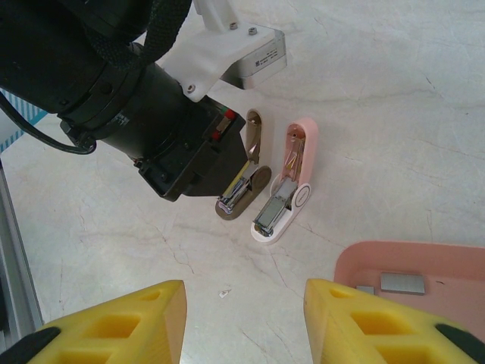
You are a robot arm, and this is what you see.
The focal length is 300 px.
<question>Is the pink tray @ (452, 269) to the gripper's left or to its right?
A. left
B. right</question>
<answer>B. right</answer>
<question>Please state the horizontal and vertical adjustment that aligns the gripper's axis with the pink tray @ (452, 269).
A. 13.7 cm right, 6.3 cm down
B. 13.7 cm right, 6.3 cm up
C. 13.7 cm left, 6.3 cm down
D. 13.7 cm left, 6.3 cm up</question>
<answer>A. 13.7 cm right, 6.3 cm down</answer>
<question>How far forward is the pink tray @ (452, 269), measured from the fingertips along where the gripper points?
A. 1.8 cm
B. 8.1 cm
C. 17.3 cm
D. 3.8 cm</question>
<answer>B. 8.1 cm</answer>
